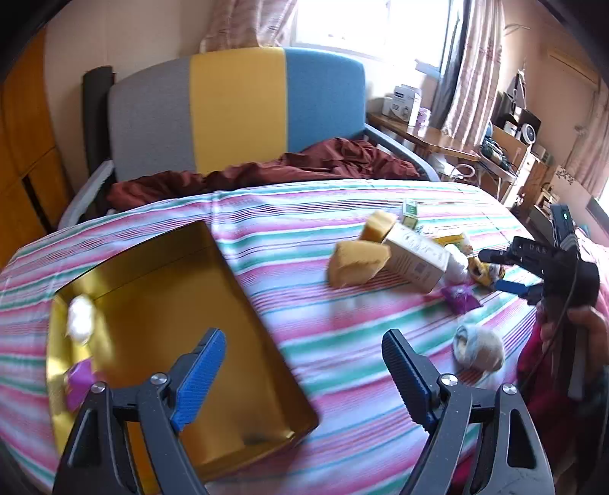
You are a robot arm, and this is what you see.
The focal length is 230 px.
Prompt: how far away is the point at [297, 336] from the camera in this shot
a: 47 centimetres
b: 25 centimetres
c: 13 centimetres
d: 90 centimetres
Response: b

Prompt: Camera distance of the point at [342, 309]?
a: 28 centimetres
b: 43 centimetres
Response: a

Prompt: The dark red cloth at [274, 168] is how far from the camera?
a: 24 centimetres
b: 47 centimetres
c: 6 centimetres
d: 12 centimetres
Response: b

Prompt: quick check: the point at [489, 166] or the point at [475, 192] closer to cam?
a: the point at [489, 166]
b: the point at [475, 192]
Response: b

Prompt: Which lies at a shorter distance from the camera: the point at [139, 281] or the point at [206, 209]?
a: the point at [139, 281]
b: the point at [206, 209]
Response: a

Prompt: Estimate the real-world distance between the point at [489, 166] and the dark red cloth at [274, 168].
a: 172 centimetres
b: 256 centimetres
Response: a

Prompt: In three-dimensional space, how far apart are the point at [297, 336] and the point at [363, 114]?
a: 214 centimetres
b: 103 centimetres
Response: b

Prompt: how far apart the point at [475, 192] and the point at [139, 281]
a: 62 centimetres
b: 92 centimetres
c: 42 centimetres
d: 28 centimetres
Response: b

